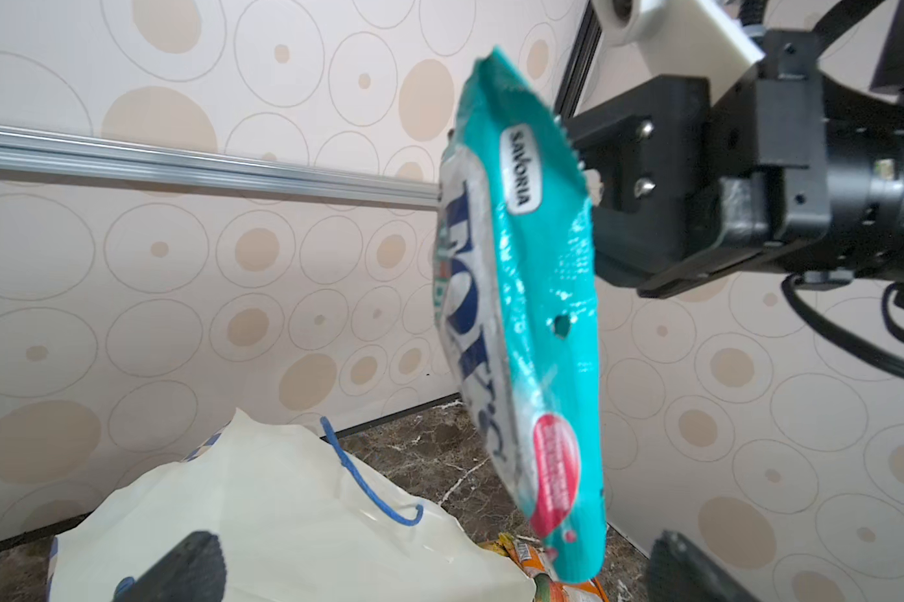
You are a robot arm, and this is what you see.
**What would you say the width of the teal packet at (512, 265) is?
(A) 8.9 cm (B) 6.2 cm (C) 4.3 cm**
C

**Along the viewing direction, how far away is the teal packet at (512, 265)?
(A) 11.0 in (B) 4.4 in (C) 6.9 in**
B

